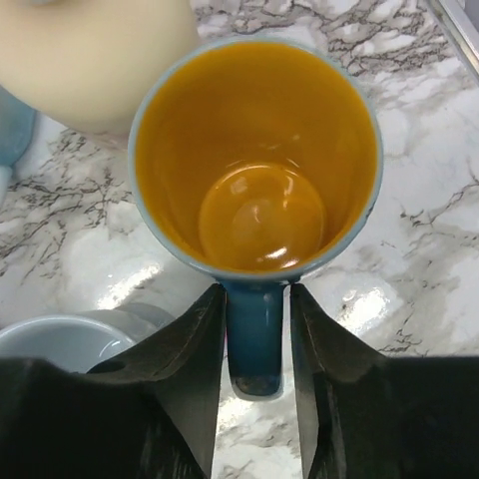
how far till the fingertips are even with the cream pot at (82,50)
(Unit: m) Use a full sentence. Moving straight along its axis, the tool tip reaches the level of the cream pot at (82,50) after 0.04 m.
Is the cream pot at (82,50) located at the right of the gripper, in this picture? No
